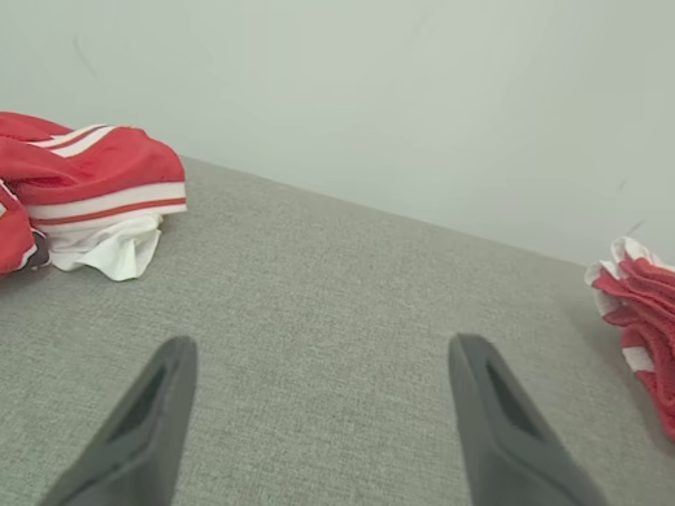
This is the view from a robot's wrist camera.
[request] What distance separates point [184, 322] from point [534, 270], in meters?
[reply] Around 0.260 m, point to point.
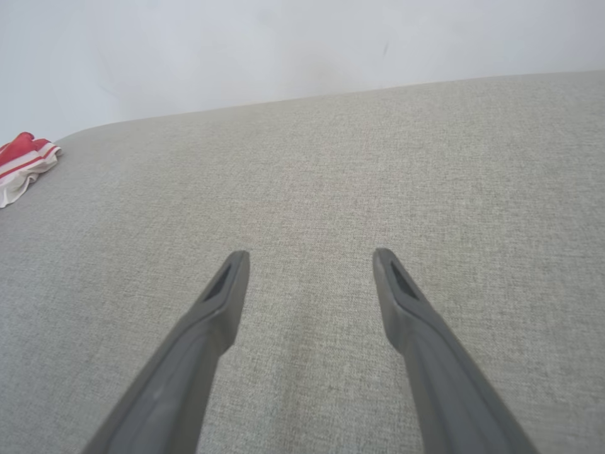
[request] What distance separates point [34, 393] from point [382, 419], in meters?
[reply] Around 0.198 m, point to point.
